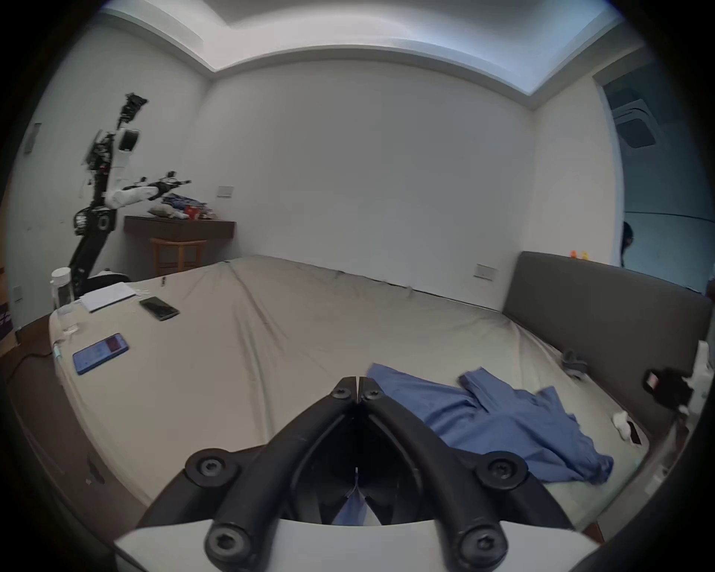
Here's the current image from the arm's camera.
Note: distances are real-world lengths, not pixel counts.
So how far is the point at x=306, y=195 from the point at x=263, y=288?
87 cm
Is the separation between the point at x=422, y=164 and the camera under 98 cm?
no
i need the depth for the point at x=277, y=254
154 cm
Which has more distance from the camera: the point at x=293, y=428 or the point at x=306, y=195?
the point at x=306, y=195
